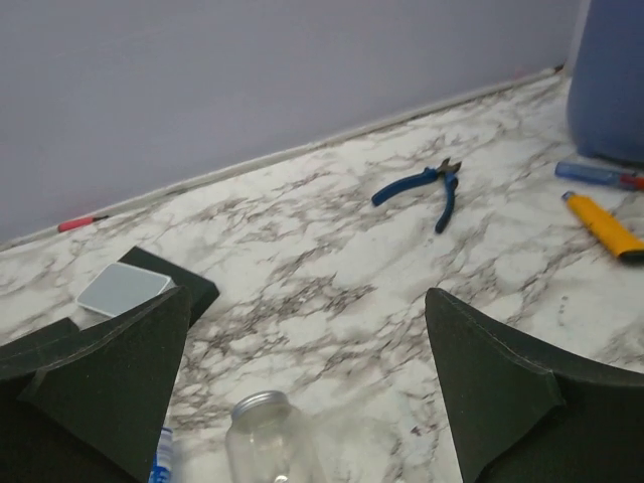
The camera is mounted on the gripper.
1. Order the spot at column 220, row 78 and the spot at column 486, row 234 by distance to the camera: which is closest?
The spot at column 486, row 234.
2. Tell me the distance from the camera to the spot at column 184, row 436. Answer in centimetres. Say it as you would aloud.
Thirty-nine centimetres.
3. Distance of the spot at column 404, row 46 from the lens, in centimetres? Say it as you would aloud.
Sixty-eight centimetres.
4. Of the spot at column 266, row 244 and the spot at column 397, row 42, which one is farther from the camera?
The spot at column 397, row 42.
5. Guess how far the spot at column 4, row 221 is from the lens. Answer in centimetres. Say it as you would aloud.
Sixty-five centimetres.
